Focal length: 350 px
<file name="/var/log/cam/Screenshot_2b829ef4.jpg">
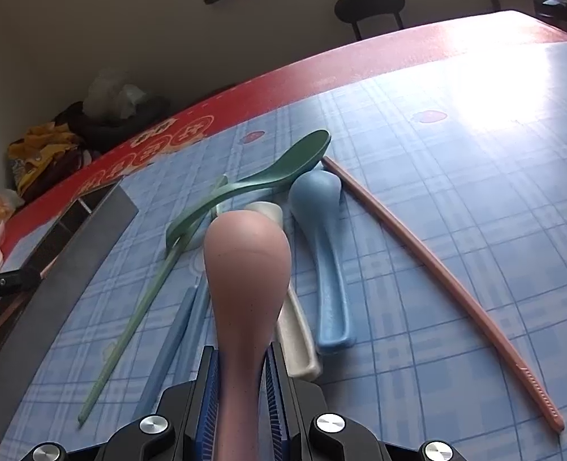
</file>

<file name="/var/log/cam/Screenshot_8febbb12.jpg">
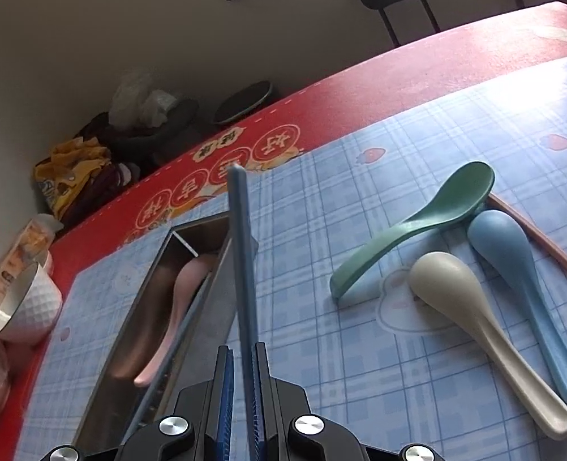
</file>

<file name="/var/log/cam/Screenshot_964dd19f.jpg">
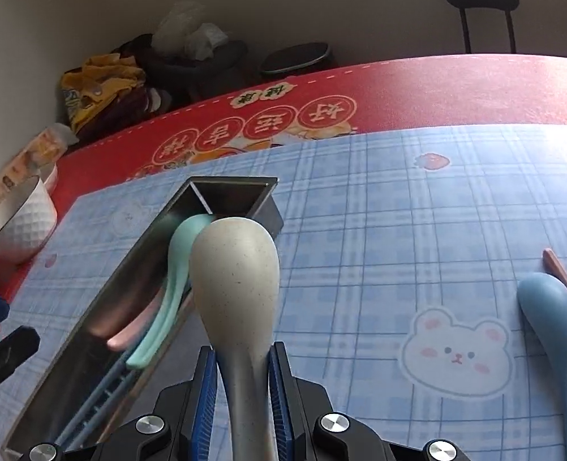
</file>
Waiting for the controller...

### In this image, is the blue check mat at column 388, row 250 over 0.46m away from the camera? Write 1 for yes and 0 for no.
0

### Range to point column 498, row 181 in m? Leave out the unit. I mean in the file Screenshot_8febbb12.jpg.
0.231

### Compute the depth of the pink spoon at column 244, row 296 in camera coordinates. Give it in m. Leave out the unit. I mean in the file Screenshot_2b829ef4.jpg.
0.120

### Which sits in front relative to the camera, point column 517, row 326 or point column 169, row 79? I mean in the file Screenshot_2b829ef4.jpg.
point column 517, row 326

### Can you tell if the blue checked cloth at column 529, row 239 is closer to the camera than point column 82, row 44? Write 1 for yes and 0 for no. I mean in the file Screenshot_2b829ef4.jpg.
1

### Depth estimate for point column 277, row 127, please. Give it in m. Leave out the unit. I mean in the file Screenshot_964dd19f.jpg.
0.403

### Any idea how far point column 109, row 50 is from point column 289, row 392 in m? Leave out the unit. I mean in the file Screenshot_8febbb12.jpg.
1.361

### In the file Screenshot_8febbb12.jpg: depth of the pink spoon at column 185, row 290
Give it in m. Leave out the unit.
0.302

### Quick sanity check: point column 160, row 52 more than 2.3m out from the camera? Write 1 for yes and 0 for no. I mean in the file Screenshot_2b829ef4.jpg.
0

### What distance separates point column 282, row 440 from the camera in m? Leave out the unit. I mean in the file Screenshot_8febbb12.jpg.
0.071

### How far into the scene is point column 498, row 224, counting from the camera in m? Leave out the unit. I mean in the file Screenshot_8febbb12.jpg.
0.188

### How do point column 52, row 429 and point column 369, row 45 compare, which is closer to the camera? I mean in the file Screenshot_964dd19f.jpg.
point column 52, row 429

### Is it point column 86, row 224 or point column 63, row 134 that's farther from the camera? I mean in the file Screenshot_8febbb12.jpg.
point column 63, row 134

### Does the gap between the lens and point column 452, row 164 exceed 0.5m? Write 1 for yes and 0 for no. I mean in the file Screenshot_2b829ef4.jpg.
0

